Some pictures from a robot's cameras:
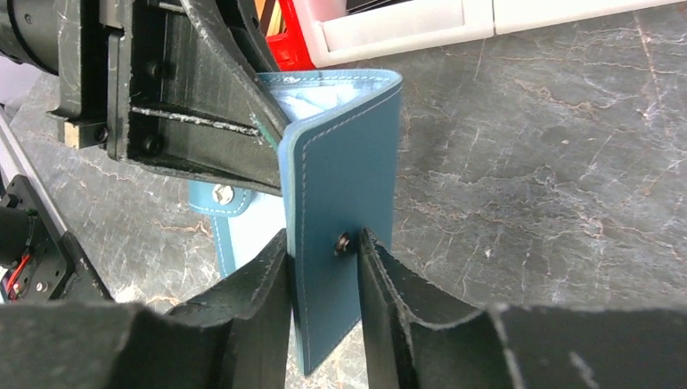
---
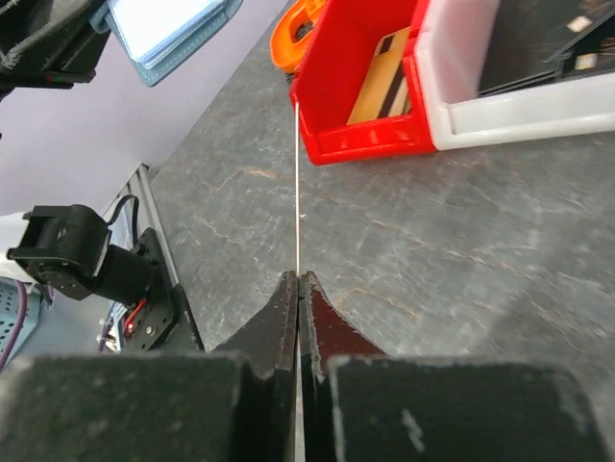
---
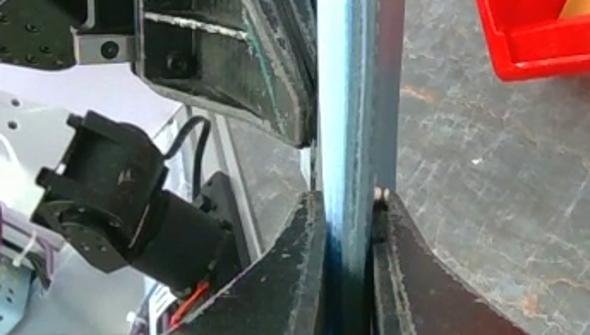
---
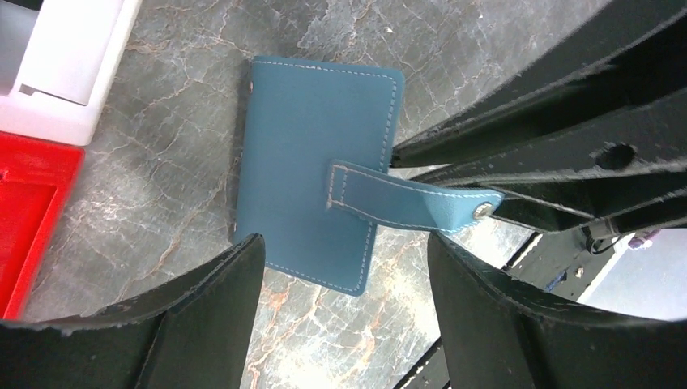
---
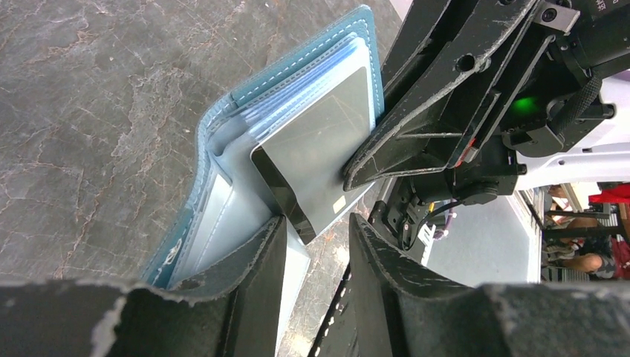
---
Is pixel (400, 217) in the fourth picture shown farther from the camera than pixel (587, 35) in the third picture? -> no
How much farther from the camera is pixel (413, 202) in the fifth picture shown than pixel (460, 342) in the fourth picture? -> 35.6 cm
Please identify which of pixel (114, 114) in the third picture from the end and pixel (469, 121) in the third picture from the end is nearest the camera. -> pixel (469, 121) in the third picture from the end
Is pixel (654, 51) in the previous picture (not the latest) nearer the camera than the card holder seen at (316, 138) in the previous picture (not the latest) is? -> yes
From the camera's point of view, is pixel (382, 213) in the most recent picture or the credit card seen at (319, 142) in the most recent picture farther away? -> pixel (382, 213) in the most recent picture
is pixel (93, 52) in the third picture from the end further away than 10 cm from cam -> yes
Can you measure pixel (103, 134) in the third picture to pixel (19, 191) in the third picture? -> 6.5 cm
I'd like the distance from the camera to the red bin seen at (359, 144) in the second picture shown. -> 32.8 cm
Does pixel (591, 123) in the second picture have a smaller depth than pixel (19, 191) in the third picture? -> yes
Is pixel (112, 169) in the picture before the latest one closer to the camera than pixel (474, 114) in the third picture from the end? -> yes
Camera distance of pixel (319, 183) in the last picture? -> 14.0 cm
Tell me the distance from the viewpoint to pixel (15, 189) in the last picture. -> 19.5 cm
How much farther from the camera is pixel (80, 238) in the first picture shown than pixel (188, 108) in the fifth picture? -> 11.4 cm
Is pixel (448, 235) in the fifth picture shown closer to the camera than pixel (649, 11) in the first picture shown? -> no
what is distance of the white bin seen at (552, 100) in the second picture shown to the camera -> 22.9 cm
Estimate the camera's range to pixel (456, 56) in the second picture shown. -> 28.1 cm
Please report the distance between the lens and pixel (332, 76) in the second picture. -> 37.2 cm
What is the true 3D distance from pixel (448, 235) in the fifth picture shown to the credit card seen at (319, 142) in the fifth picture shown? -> 48.1 cm
